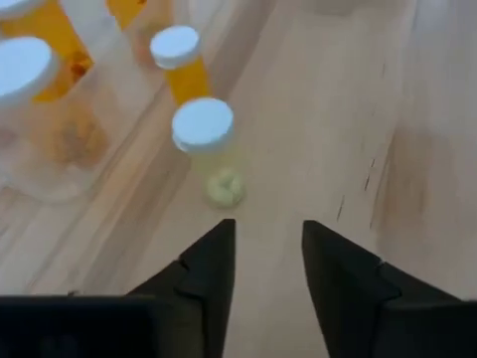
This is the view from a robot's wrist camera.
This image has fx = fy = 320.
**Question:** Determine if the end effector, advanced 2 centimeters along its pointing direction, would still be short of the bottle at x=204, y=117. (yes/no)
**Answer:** yes

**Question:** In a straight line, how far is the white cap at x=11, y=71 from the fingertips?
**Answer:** 15.0 centimeters

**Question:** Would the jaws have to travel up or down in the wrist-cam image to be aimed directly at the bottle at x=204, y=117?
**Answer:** up

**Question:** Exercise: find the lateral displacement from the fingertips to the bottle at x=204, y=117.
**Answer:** 2.8 centimeters left

